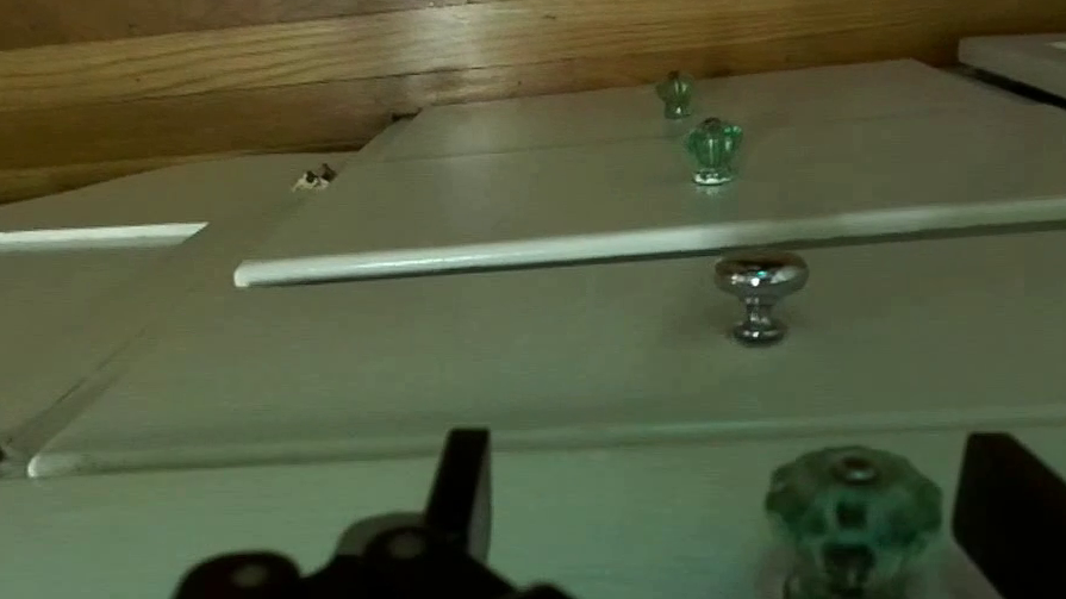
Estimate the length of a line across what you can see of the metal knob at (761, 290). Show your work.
Actual span ≈ 3.1 cm
Edge pixels: (761, 253), (761, 344)
Span in the image = 344 - 253 = 91 px
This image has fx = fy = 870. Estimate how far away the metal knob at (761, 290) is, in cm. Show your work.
Distance from the camera = focal length * actual span / span in the image = 870 * 3.1 / 91 = 29.6 cm
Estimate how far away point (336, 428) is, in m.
0.268
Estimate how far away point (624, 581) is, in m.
0.180
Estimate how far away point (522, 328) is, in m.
0.328
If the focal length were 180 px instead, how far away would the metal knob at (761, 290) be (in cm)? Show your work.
Distance from the camera = focal length * actual span / span in the image = 180 * 3.1 / 91 = 6.1 cm
